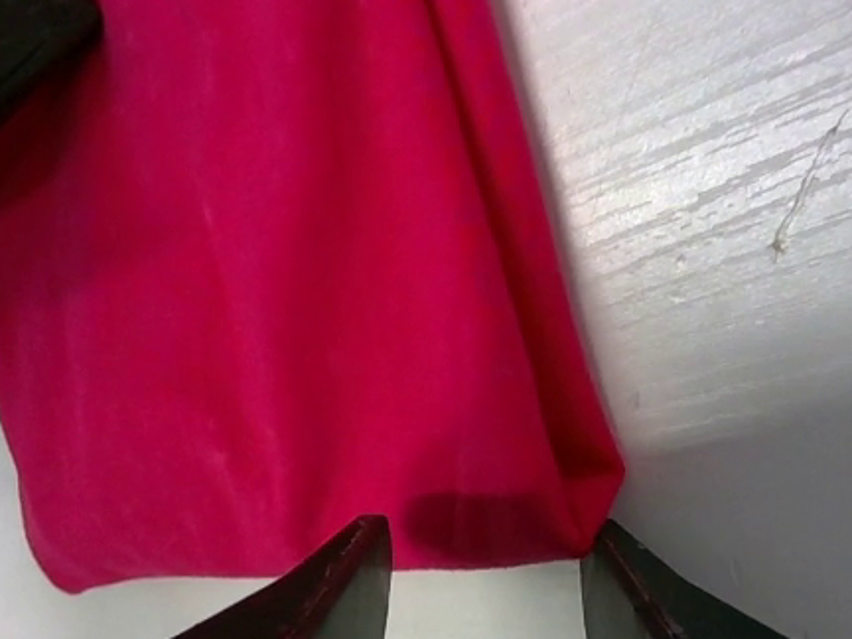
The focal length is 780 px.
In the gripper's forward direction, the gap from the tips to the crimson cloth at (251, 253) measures 5 centimeters.
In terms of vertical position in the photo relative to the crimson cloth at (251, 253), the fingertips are further down.
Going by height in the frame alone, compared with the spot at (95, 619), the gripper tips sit higher.
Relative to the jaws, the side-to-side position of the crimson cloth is 5 centimeters left.
